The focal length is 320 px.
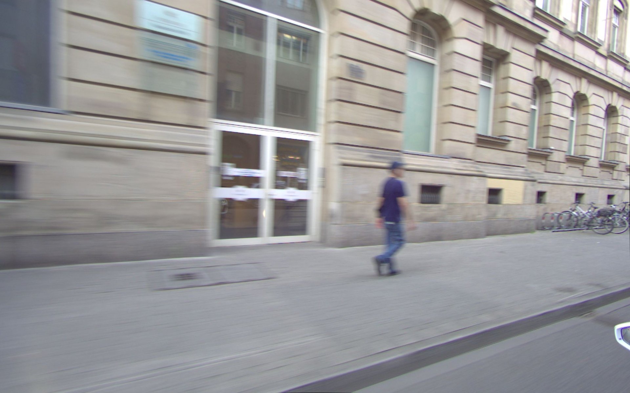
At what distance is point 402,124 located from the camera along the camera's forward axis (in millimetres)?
8975

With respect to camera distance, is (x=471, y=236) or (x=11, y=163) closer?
(x=11, y=163)

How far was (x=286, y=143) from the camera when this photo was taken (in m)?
11.3

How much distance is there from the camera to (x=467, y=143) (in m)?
9.40

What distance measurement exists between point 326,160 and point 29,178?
503cm

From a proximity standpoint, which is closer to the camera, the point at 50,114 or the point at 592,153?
the point at 50,114

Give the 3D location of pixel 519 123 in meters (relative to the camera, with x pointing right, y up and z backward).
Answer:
(7.00, 2.50, -11.20)

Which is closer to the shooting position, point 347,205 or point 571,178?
point 347,205

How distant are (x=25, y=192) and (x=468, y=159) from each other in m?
9.80

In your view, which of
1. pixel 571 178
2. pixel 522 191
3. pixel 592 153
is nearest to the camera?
pixel 522 191

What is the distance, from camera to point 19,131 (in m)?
4.29

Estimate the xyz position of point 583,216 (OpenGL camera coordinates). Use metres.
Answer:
(10.28, -0.67, -12.47)

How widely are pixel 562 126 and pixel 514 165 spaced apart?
5159 mm

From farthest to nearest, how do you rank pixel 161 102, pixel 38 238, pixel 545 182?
pixel 545 182, pixel 161 102, pixel 38 238

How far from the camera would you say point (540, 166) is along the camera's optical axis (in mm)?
13447

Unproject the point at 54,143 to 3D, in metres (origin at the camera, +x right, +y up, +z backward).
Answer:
(-3.64, 0.74, -4.47)

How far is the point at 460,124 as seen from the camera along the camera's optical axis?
9.18m

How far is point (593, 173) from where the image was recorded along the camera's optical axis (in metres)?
15.9

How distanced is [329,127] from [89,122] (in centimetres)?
440

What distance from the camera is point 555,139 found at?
13.8m

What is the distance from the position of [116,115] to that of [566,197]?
54.8 ft

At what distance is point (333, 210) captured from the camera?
7.02 m

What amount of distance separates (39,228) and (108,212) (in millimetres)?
820
